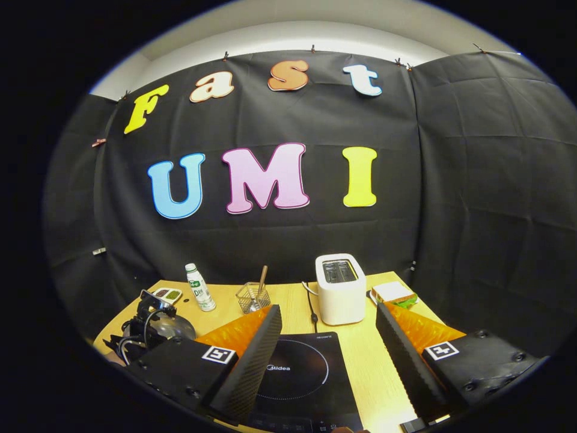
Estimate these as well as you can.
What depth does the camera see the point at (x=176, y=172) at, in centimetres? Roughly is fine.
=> Depth: 81 centimetres.
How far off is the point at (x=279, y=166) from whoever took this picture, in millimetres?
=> About 815 millimetres.
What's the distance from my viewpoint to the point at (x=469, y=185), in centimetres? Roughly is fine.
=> Around 55 centimetres.
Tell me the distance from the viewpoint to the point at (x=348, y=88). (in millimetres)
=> Somewhere near 759 millimetres.
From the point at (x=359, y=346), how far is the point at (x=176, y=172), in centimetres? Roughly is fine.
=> Estimated: 103 centimetres.
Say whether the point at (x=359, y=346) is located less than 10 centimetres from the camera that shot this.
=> no
